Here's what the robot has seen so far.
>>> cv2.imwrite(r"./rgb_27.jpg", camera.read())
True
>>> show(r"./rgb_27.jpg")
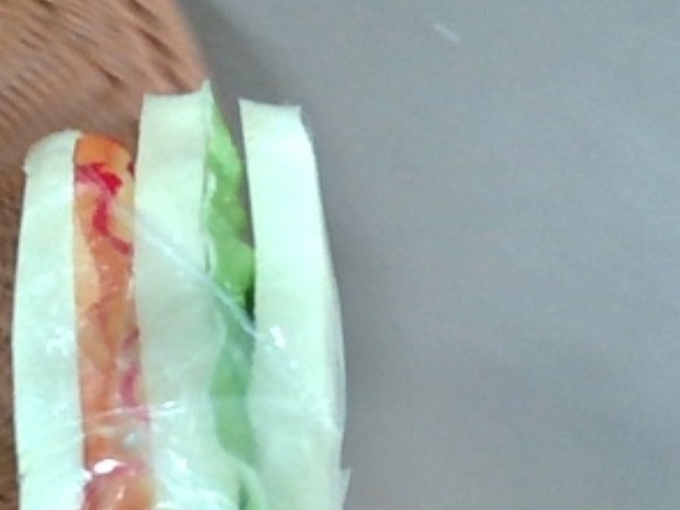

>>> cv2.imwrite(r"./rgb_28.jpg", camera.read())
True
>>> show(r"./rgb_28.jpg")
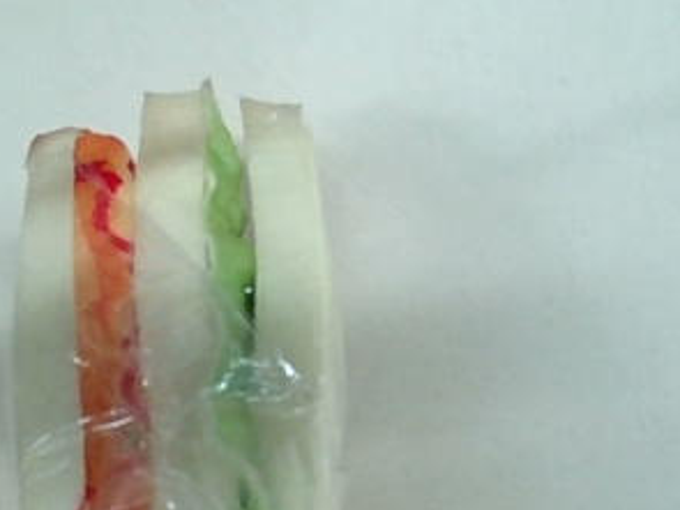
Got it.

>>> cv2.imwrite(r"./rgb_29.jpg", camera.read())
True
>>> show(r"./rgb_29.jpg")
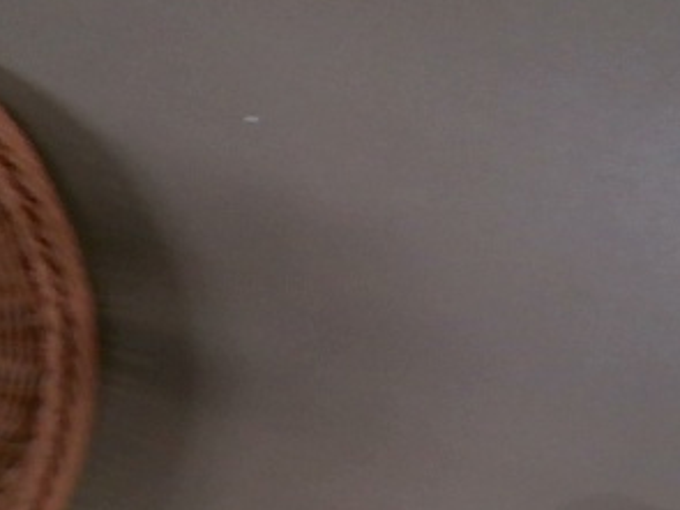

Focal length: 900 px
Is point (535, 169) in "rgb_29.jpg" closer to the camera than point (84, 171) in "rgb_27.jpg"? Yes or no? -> no
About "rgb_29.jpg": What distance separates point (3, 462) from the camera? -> about 0.406 meters
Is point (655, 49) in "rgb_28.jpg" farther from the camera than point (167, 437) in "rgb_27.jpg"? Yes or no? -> yes
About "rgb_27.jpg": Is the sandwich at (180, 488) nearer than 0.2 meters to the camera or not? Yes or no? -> yes
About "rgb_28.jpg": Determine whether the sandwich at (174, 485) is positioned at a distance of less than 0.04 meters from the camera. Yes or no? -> no
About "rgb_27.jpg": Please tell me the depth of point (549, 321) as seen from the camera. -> about 0.331 meters
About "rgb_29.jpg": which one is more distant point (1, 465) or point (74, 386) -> point (1, 465)
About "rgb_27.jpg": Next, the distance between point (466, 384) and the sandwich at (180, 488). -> about 0.249 meters
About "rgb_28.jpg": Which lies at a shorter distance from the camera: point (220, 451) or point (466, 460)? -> point (220, 451)
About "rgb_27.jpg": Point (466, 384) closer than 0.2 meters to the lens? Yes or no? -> no
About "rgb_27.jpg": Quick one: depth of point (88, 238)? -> about 0.108 meters
